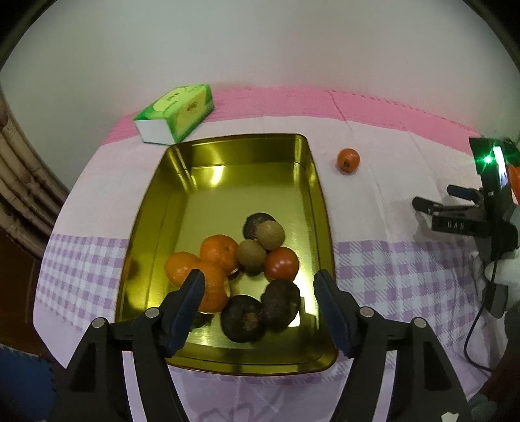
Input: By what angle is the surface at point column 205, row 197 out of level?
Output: 1 degree
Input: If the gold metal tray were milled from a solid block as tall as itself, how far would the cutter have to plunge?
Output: 43 mm
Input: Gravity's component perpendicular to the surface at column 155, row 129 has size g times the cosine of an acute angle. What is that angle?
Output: 88 degrees
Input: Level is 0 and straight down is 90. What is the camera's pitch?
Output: 56 degrees
